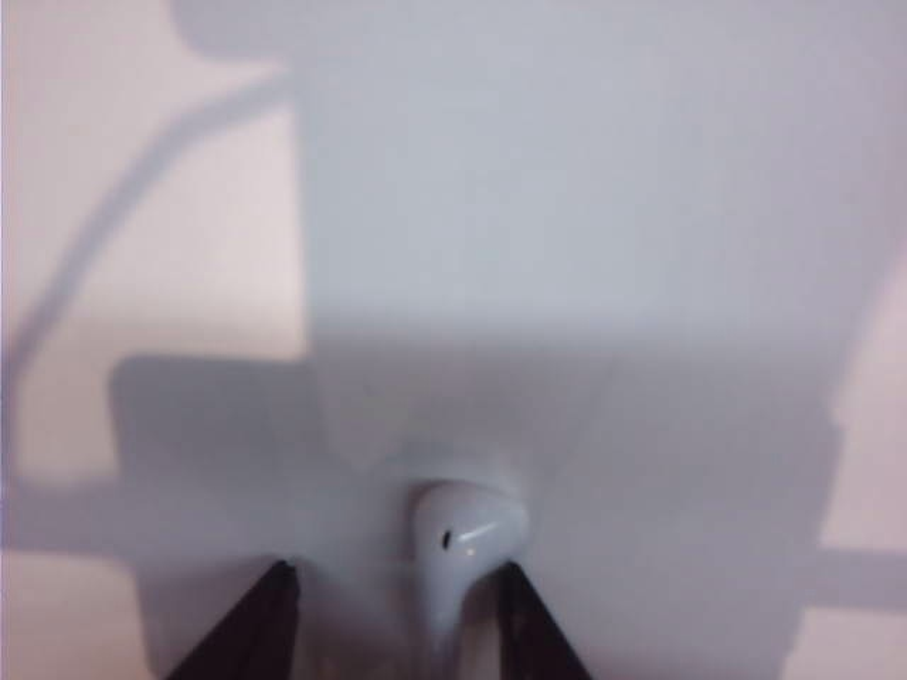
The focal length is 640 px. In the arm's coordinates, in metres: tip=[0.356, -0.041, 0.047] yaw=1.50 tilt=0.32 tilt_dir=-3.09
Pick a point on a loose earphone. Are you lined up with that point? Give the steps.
Loose earphone: pixel (462, 547)
Where the gripper would land: (401, 588)
Error right in the image ≈ 0.009 m
Error up in the image ≈ 0.009 m
Image right, in the arm's axes = (cos(yaw), sin(yaw)) = (cos(1.50), sin(1.50)) = (0.071, 0.997)
Image up, in the arm's axes = (-sin(yaw), cos(yaw)) = (-0.997, 0.071)
Move = error right × image right + error up × image up = 0.009 × (0.071, 0.997) + 0.009 × (-0.997, 0.071) = (-0.008, 0.010) m
Goal = tip + move = (0.356, -0.041) + (-0.008, 0.010) = (0.348, -0.031) m
Distance to move = √((-0.008)² + 0.010²) = 0.013 m
Lined up (within 0.02 m)? 0.013 < 0.02, so yes
